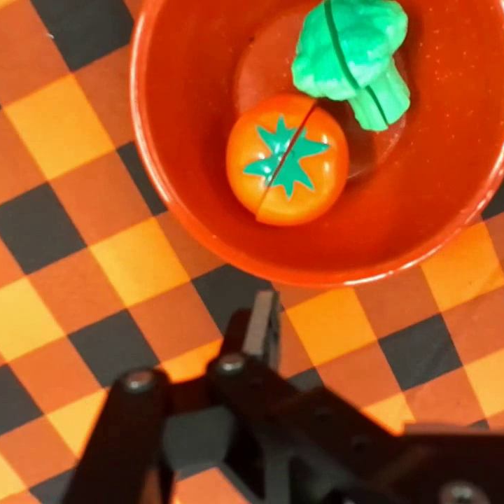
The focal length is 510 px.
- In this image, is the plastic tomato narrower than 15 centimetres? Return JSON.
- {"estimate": true}
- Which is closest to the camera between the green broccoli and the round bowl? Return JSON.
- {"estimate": "green broccoli"}
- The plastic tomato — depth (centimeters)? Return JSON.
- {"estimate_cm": 23.6}
